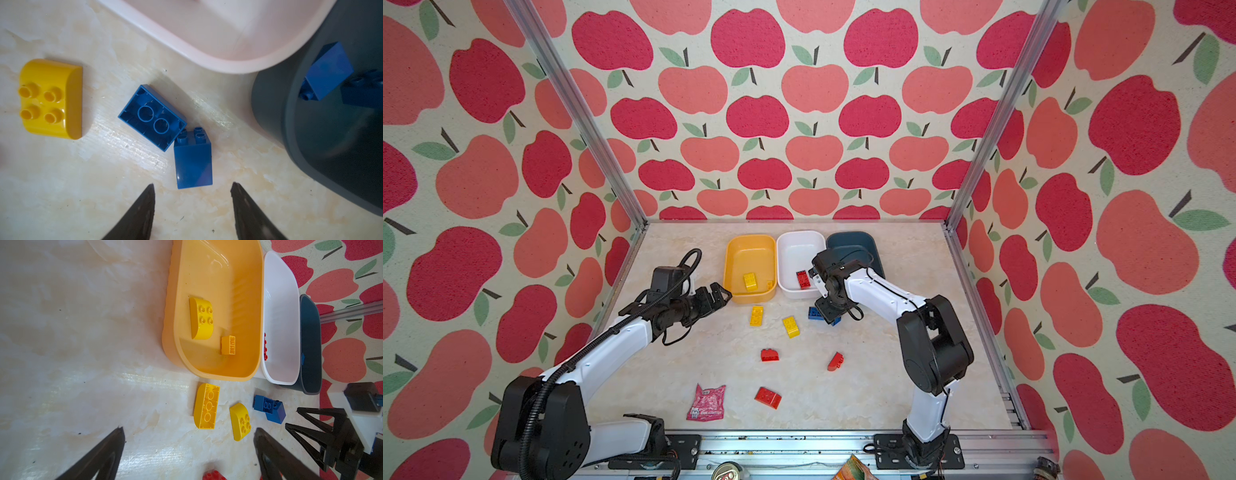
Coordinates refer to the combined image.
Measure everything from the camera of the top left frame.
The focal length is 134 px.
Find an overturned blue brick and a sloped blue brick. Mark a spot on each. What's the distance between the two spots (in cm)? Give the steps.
Overturned blue brick: pixel (152, 117), depth ≈ 11.3 cm
Sloped blue brick: pixel (193, 164), depth ≈ 11.5 cm
Gap across the image ≈ 5.1 cm
Depth gap = 11.5 − 11.3 = 0.2 cm
Total distance = √(gap across the image² + depth gap²) = √(5.1² + 0.2²) = 5.1 cm
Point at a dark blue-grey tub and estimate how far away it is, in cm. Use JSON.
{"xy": [290, 133], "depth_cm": 7.6}
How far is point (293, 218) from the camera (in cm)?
18.1
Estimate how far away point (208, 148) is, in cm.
11.3
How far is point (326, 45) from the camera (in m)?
0.121
